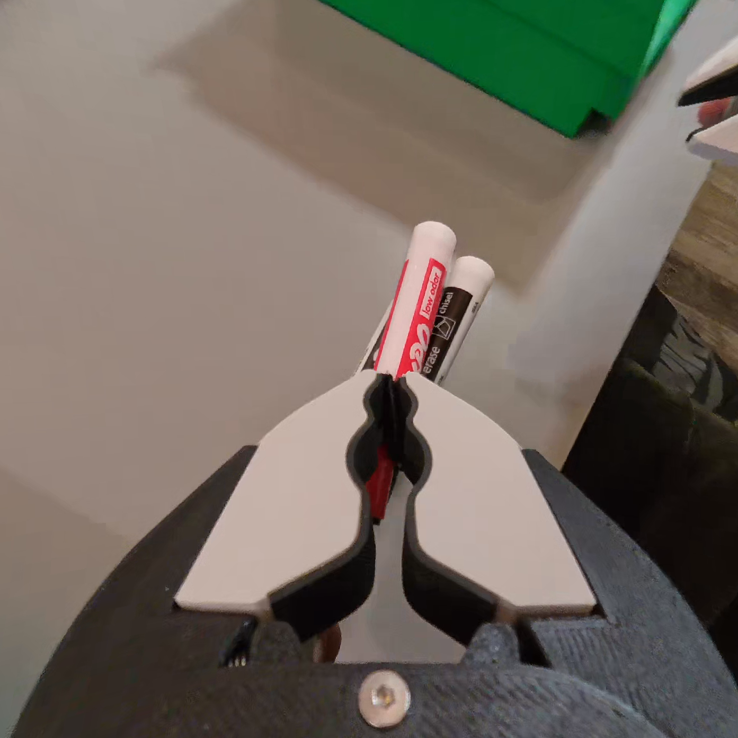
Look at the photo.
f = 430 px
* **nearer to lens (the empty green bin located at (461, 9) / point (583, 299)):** Point (583, 299).
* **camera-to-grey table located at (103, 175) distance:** 26.9 cm.
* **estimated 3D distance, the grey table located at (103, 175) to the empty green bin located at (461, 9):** 24.4 cm.
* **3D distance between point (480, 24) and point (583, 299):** 19.0 cm.
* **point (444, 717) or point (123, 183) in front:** Point (444, 717).
